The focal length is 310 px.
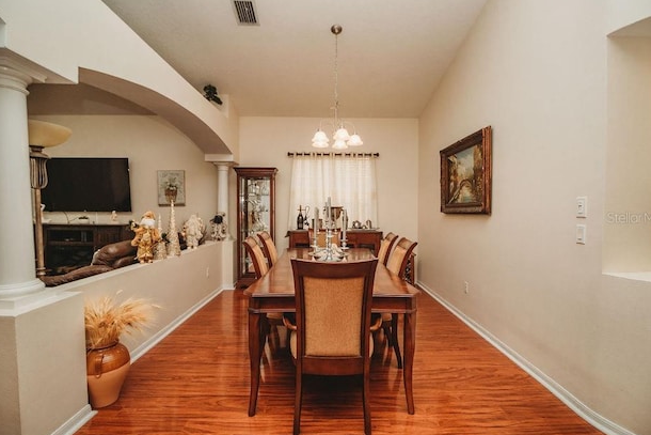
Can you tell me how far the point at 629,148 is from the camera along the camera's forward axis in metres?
1.70

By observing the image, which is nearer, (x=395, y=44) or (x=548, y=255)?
(x=548, y=255)

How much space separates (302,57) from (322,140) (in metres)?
1.35

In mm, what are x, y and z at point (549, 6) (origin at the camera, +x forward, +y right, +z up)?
(2118, 1530, 1437)

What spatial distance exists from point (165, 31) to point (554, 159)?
12.5 feet

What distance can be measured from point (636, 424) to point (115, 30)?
3830mm

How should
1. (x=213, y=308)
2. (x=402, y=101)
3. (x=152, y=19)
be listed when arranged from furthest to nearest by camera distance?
(x=402, y=101) > (x=213, y=308) > (x=152, y=19)

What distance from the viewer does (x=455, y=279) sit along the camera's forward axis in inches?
144

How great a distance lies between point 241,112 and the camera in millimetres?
5035

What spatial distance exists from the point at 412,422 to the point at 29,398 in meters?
1.92

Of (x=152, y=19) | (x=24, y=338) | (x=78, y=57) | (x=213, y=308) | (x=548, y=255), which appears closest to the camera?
(x=24, y=338)

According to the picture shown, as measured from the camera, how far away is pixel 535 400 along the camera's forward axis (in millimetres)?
1959

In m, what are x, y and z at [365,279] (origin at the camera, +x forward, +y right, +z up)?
(1.59, 0.20, -0.32)

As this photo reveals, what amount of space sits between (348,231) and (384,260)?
1.81 meters

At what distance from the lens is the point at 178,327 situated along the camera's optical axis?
3186mm

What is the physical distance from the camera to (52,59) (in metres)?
1.63

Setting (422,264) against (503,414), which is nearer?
(503,414)

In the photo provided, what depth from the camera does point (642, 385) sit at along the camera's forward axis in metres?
1.55

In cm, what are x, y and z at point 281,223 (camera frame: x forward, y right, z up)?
(520, -73, -11)

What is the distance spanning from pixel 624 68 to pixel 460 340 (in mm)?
2306

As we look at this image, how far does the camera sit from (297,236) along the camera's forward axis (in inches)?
188

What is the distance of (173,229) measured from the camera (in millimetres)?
3340

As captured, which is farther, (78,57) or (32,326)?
(78,57)
